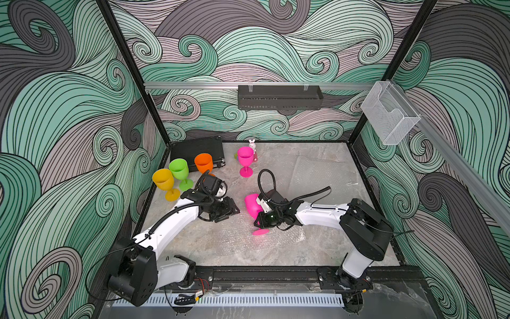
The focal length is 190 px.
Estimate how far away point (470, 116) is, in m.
0.60
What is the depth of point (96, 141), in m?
0.71
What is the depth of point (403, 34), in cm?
80.9
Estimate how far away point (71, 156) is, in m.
0.60
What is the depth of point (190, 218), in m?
0.56
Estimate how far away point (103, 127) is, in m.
0.74
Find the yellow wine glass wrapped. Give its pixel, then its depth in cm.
(163, 178), 86.1 cm
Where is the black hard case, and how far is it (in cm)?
(184, 149), 126.2 cm
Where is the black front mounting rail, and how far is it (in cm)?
(409, 275), 74.4 cm
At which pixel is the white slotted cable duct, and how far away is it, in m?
(208, 300), 0.707 m
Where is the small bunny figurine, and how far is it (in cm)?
(251, 144), 112.0 cm
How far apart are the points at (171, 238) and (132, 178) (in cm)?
57.3
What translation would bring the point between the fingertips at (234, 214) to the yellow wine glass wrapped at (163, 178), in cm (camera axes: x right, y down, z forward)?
-32.1, -14.7, 4.1
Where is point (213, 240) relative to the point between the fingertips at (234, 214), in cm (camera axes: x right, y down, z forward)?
-9.7, 12.2, 2.6
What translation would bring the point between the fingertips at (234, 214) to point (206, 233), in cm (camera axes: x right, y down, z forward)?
-12.9, 10.0, 4.7
